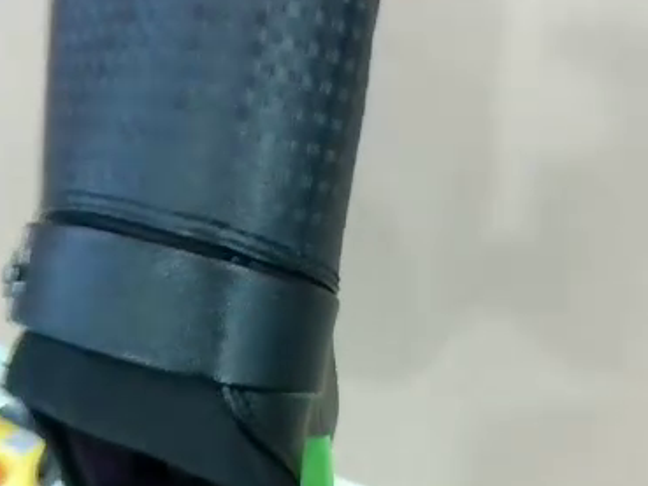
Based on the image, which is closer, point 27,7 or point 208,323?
point 208,323

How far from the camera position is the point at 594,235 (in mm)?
290

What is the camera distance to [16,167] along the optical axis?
372 millimetres

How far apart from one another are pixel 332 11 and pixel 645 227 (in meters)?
0.237

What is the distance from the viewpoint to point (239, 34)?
0.097 m

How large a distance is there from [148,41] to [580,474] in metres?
0.325

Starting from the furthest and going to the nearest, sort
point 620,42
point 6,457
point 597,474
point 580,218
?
point 6,457
point 597,474
point 580,218
point 620,42

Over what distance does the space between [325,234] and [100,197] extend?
0.038m

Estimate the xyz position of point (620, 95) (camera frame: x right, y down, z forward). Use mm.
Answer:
(138, -70, 270)

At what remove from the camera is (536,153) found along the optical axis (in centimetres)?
28.9

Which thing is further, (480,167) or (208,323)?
(480,167)

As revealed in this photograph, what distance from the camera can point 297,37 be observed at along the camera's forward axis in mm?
100

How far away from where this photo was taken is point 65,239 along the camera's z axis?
3.96 inches

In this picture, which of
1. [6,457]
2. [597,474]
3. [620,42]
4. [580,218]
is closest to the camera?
[620,42]

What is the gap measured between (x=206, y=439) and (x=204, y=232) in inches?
1.34

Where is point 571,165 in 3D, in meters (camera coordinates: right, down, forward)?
(0.117, -0.038, 0.285)

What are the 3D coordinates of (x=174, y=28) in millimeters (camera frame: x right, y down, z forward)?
(-24, -35, 97)

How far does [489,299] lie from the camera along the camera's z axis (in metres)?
0.313

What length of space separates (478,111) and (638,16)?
91mm

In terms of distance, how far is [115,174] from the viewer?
100 millimetres

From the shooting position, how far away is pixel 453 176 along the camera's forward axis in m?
0.302

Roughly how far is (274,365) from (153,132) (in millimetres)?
43

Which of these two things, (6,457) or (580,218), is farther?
(6,457)
